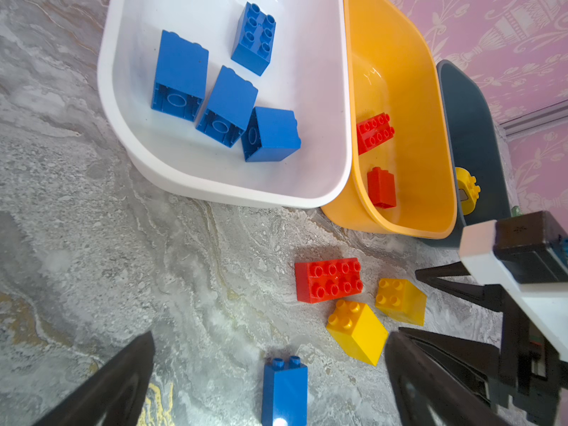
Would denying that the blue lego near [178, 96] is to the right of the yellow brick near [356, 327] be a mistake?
no

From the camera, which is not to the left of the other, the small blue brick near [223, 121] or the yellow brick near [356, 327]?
the yellow brick

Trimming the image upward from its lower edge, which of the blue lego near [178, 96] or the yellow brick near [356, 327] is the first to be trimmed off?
the yellow brick

